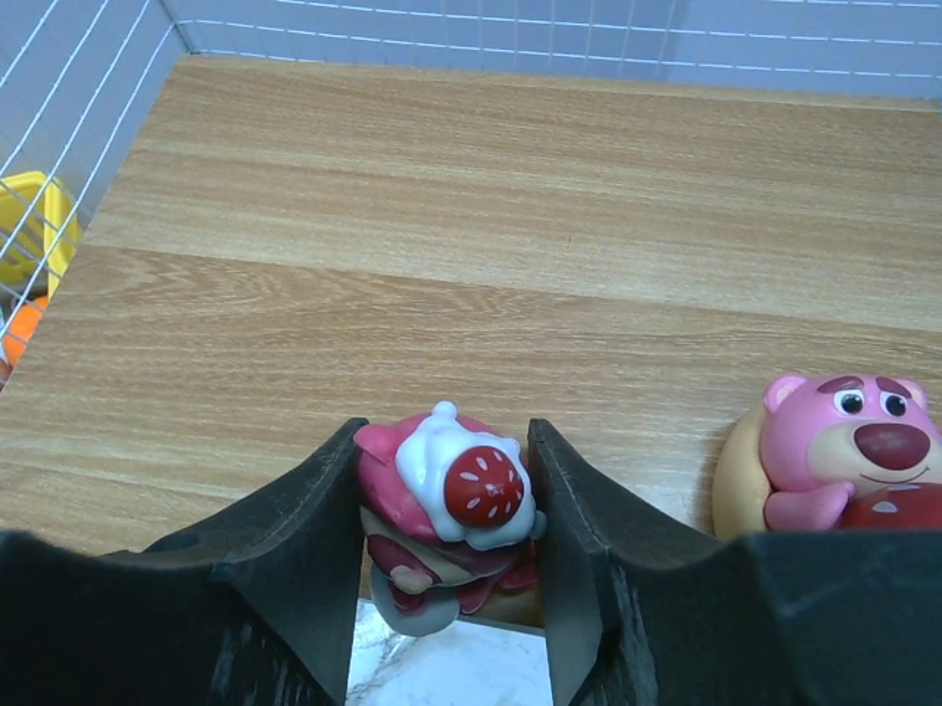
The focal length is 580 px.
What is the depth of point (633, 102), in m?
0.209
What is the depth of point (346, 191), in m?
0.199
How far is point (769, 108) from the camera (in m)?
0.204
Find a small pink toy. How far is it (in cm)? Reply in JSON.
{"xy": [848, 444], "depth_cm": 11.6}
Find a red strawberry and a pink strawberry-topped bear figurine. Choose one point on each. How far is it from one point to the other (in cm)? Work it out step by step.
Red strawberry: pixel (482, 481), depth ≈ 10.4 cm
Pink strawberry-topped bear figurine: pixel (452, 521), depth ≈ 10.6 cm
Difference across the image ≈ 0.9 cm
Depth difference = 10.6 − 10.4 = 0.2 cm
Total distance = √(difference across the image² + depth difference²) = √(0.9² + 0.2²) = 0.9 cm
